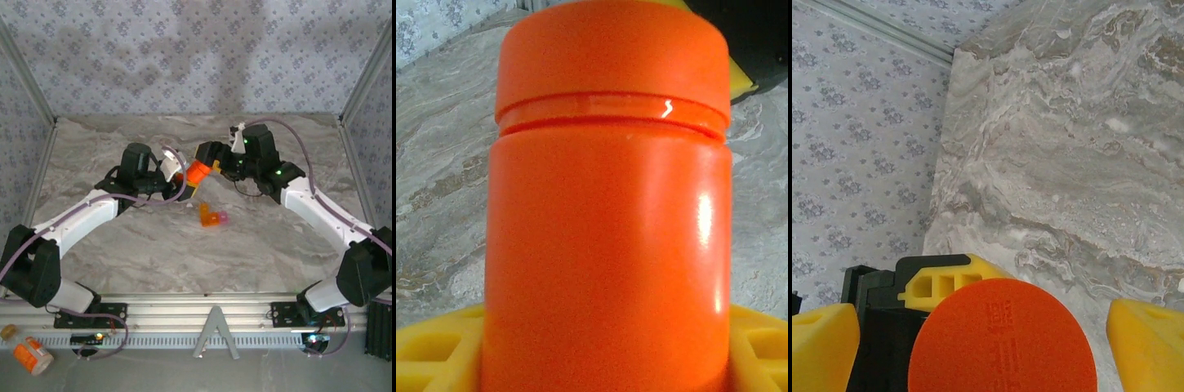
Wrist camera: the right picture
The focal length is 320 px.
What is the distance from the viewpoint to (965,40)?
2.344 ft

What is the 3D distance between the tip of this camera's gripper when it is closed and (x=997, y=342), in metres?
0.01

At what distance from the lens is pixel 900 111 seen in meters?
0.73

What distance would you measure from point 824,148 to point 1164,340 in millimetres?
687

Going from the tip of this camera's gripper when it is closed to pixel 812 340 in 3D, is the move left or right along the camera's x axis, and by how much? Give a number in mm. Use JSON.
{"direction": "left", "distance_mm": 38}

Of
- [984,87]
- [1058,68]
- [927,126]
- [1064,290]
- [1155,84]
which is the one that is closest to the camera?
[1155,84]

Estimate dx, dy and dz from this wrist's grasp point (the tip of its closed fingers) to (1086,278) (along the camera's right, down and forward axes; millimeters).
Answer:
(111, 56, 265)

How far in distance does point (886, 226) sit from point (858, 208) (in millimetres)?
73

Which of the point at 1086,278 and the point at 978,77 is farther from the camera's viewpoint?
the point at 978,77

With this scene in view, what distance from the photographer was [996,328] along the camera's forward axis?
3.24 inches

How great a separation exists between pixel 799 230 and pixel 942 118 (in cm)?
40.6

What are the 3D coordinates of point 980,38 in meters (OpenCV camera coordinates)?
(-0.016, -0.323, 0.648)

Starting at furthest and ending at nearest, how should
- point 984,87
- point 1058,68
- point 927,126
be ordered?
point 927,126 → point 984,87 → point 1058,68

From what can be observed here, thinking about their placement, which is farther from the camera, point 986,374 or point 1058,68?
point 1058,68

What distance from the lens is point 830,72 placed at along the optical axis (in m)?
0.64

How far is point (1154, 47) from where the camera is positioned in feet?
1.11

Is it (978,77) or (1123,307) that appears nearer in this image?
(1123,307)

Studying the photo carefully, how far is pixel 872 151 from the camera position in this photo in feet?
2.26

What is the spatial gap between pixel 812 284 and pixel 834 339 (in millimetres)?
643

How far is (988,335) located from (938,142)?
2.403 ft

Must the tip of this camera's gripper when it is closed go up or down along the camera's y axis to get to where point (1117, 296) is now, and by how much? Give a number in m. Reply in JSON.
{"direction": "down", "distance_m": 0.067}

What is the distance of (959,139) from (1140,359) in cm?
59.3

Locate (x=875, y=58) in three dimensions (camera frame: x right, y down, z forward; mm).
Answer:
(-247, -302, 690)

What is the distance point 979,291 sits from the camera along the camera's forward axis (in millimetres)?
87

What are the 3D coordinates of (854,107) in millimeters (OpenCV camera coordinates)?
(-284, -188, 667)

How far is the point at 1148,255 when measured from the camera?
309 millimetres

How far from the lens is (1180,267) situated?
0.934 feet
